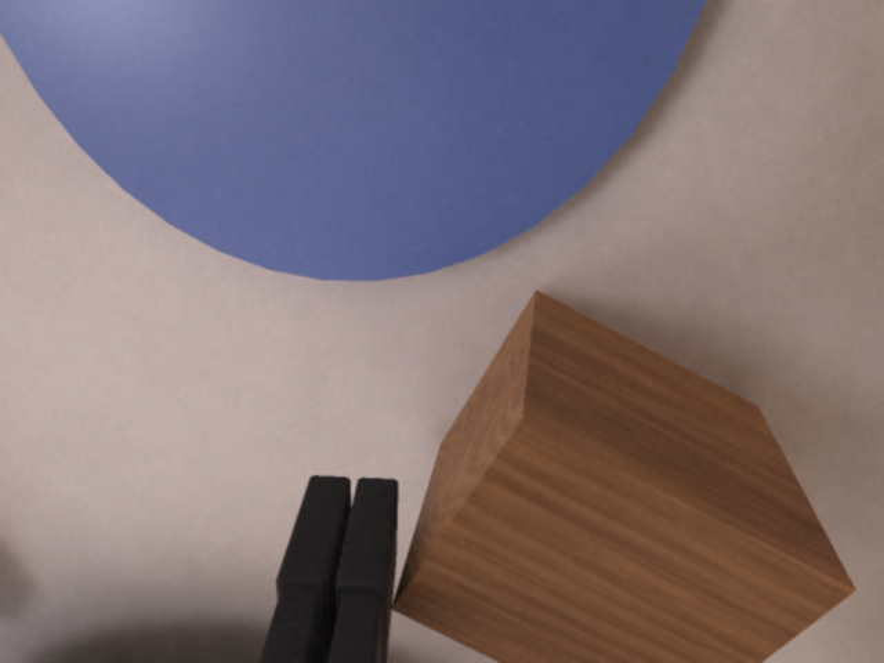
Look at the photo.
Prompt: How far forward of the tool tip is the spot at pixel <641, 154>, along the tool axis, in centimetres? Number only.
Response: 1.0

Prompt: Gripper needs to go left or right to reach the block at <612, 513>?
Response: right

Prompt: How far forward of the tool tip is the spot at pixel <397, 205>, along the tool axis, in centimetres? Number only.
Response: 1.2

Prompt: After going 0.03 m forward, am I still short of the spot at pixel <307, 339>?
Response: nope

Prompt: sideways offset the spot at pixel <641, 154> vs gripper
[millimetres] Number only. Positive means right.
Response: 38

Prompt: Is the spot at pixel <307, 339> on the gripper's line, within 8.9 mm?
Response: nope

